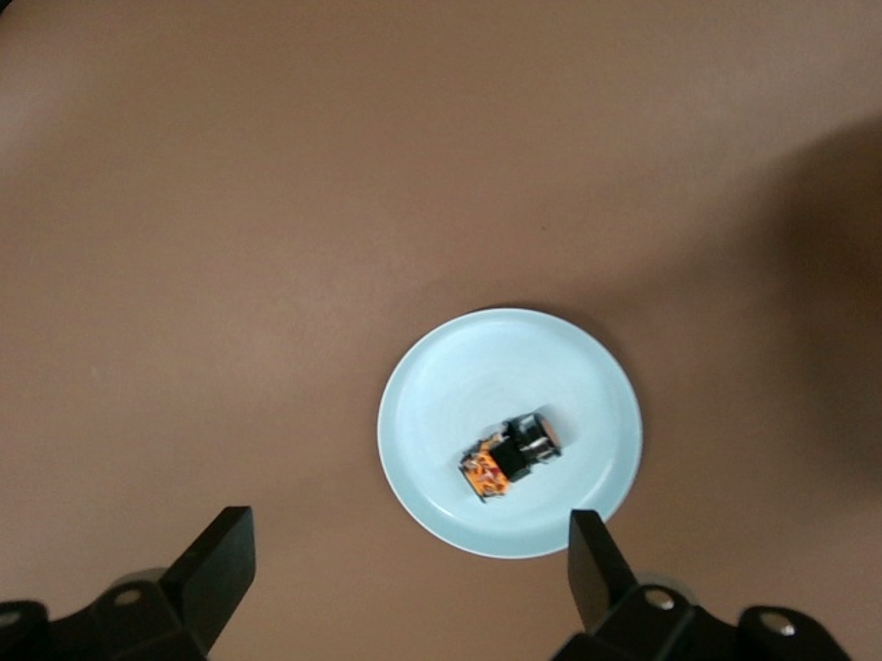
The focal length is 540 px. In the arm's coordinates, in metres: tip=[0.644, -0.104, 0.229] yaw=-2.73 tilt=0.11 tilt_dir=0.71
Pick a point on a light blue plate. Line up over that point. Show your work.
Light blue plate: at (491, 365)
Going straight down, the gripper lands at: (466, 383)
Error right in the image ≈ 0.019 m
Error up in the image ≈ 0.014 m
Image right, in the arm's axes = (cos(yaw), sin(yaw)) = (cos(-2.73), sin(-2.73)) = (-0.916, -0.400)
Image up, in the arm's axes = (-sin(yaw), cos(yaw)) = (0.400, -0.916)
Move = error right * image right + error up * image up = 0.019 * (-0.916, -0.400) + 0.014 * (0.400, -0.916) = (-0.012, -0.020) m
Goal = tip + move = (0.644, -0.104) + (-0.012, -0.020) = (0.632, -0.124) m
Length of the move = sqrt((-0.012)^2 + (-0.020)^2) = 0.023 m
Lined up already (within 0.02 m)? 0.023 >= 0.02, so no
